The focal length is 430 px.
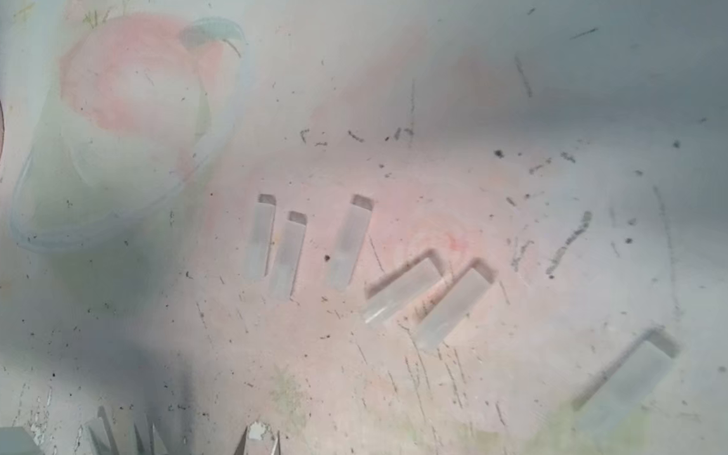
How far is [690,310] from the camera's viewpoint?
167 mm

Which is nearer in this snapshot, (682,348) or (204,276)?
(682,348)

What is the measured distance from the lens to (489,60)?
0.199 metres

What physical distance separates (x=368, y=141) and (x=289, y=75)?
6.1cm

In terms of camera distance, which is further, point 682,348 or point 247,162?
point 247,162

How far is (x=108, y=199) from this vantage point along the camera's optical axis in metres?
0.297

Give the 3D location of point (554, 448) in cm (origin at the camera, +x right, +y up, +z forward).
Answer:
(7.9, -8.7, 18.2)

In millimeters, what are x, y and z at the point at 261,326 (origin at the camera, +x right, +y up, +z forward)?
(-60, -54, 242)

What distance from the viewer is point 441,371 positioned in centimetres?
20.2

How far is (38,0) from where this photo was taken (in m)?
0.335

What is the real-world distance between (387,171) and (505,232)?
6.2 cm

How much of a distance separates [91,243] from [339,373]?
216 mm

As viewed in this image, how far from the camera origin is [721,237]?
0.541 ft

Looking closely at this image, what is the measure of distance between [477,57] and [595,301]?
109 mm

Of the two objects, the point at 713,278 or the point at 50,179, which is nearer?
the point at 713,278

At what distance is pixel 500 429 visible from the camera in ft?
0.625

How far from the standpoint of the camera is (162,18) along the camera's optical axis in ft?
0.916

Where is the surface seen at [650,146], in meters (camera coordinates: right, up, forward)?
(0.108, 0.028, 0.175)

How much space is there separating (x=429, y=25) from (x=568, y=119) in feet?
0.246

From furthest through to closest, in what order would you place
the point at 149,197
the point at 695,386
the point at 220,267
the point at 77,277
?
the point at 77,277, the point at 149,197, the point at 220,267, the point at 695,386

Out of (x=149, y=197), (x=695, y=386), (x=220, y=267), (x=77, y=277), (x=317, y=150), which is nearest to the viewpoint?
(x=695, y=386)

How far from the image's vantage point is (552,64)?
0.620ft

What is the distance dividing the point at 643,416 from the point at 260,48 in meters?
0.246
